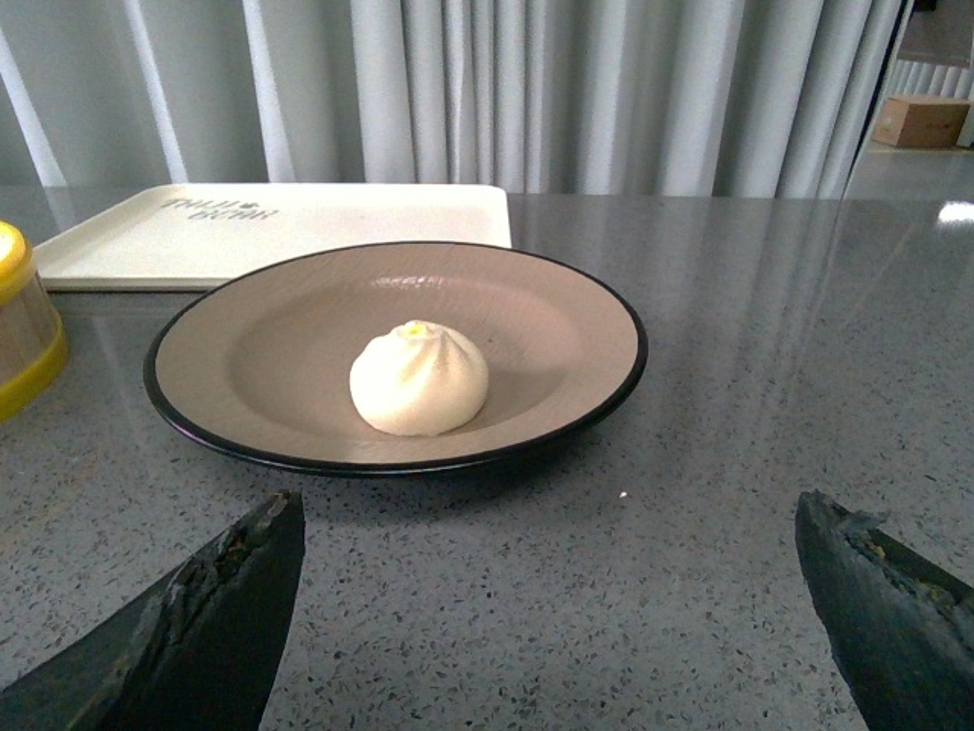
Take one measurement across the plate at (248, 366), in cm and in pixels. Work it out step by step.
True span ≈ 21.2 cm
Opposite edges: (146, 358), (646, 358)
Span in pixels = 646 - 146 = 500 px
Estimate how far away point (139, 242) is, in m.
0.532
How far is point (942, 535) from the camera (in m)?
0.238
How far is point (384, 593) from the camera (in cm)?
21.2
